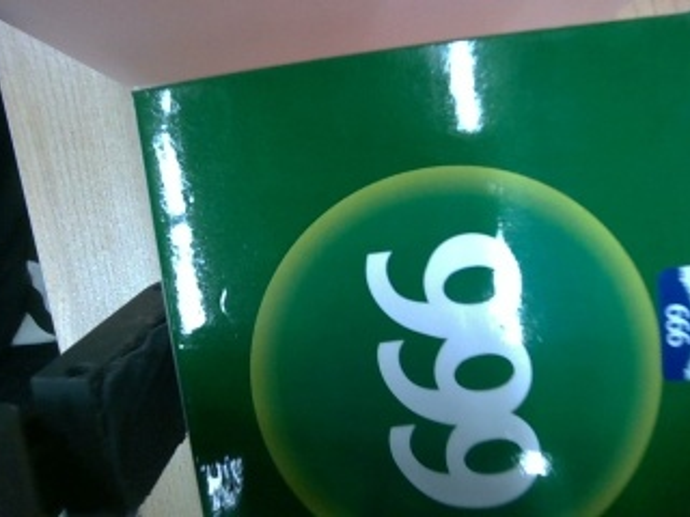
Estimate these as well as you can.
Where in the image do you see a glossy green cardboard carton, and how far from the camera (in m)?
(449, 300), 0.056 metres
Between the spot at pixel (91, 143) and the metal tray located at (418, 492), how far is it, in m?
I don't see any metal tray in this image.
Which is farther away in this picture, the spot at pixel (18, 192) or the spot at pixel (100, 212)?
I'd go with the spot at pixel (18, 192).
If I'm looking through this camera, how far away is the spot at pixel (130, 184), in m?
Estimated at 0.149 metres.
